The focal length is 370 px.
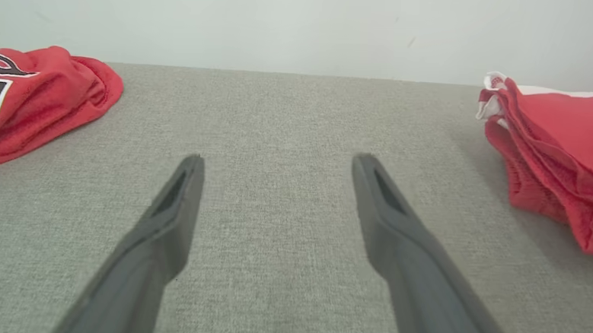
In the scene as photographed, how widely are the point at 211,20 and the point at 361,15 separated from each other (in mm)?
235

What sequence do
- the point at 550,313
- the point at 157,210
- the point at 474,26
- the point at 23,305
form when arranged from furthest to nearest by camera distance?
1. the point at 474,26
2. the point at 550,313
3. the point at 23,305
4. the point at 157,210

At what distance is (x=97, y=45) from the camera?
55.0 cm

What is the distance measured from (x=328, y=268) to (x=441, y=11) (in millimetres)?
524

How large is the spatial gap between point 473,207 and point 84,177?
0.268 meters

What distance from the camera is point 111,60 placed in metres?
0.565

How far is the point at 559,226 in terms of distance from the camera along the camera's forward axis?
25.3cm

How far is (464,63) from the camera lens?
2.071 feet

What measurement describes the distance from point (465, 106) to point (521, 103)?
133 mm

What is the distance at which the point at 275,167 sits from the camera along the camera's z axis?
26.8 centimetres

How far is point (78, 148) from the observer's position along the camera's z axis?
26.6 cm

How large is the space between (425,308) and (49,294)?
0.188 metres

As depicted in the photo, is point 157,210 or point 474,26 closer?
point 157,210

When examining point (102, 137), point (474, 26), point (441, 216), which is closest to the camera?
point (441, 216)

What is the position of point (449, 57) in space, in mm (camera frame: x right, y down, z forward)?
(257, -184, 623)

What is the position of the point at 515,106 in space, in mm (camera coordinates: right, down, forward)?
(155, -42, 264)

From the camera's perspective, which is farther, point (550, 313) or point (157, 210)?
point (550, 313)

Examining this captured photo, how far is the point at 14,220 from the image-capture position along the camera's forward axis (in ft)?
0.677

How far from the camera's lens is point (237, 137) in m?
0.294

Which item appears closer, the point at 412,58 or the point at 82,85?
the point at 82,85

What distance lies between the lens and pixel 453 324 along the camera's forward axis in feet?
0.210

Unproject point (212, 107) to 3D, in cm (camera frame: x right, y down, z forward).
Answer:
(-7.9, -5.5, 33.6)

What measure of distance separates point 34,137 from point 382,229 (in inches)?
11.01
